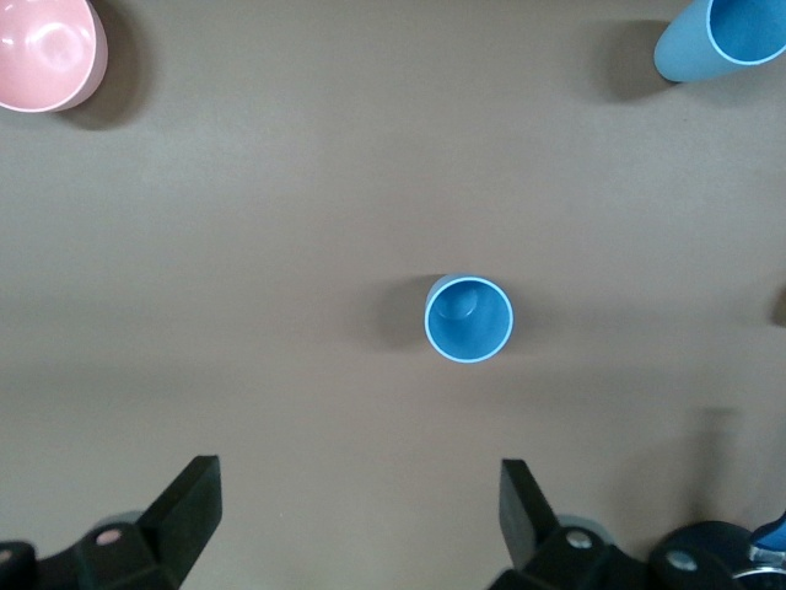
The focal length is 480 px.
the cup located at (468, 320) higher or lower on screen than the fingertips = higher
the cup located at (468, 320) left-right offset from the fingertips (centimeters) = 9.2 to the right
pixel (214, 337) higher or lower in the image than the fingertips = higher
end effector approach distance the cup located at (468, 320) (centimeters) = 34.8
